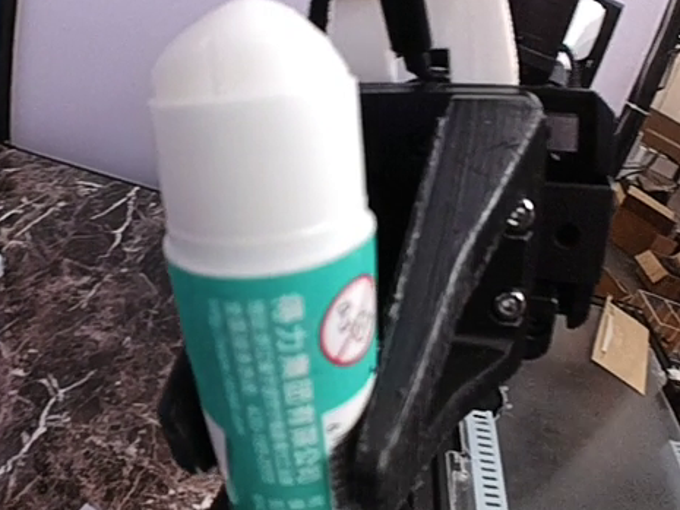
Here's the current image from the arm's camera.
please estimate depth for pixel (421, 297)
Answer in cm. Leave out the unit.
Answer: 7
How far away from the viewer does pixel (516, 135) sit? Answer in cm. Leave out the unit.
Answer: 9
farther from camera: pixel (617, 485) or pixel (620, 243)?
Answer: pixel (620, 243)
Give the depth of pixel (554, 196) relative to the camera. Answer in cm. Leave out the unit.
Answer: 11
What's the spatial distance between pixel (144, 322) and pixel (117, 310)? Answer in cm. Leave out the unit.
Answer: 3
depth from camera for pixel (144, 322)
Answer in cm. Leave out the unit.
Answer: 52
